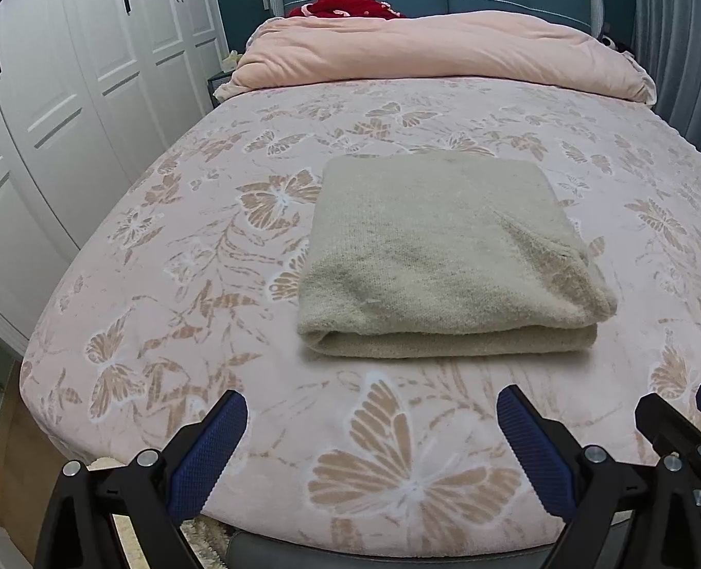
Operator: Depth to the rolled pink duvet @ (448, 51), please. Report lengths in inches. A rough figure will do. Just the number.
Robot: 30
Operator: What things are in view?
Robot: Bed, folded beige knit item, pink cover, headboard, white cabinet doors, curtain, gripper fingers
Operator: I'm trying to tell which is farther from the camera, the beige knit sweater @ (442, 257) or the surface at (201, 134).
Robot: surface at (201, 134)
Operator: How far back from the lens is the surface at (155, 74)? Report lengths in inches. A rough figure will do. Just the number.
Robot: 43
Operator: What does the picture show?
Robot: A bedroom seen from a gripper's camera, with a folded beige knit item on a butterfly-patterned bed.
Operator: please estimate depth for the pink butterfly-print bed @ (190, 251)
Report lengths in inches. A rough figure will do. Just the number.
Robot: 14
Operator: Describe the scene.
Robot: A folded beige knit item lies on a bed covered in a pale pink sheet with tan butterflies and leaves. A peach-pink cover is folded back near the headboard, with white cabinet doors on the left and a grey curtain on the right. Black gripper fingers with dark blue pads reach in from the bottom.
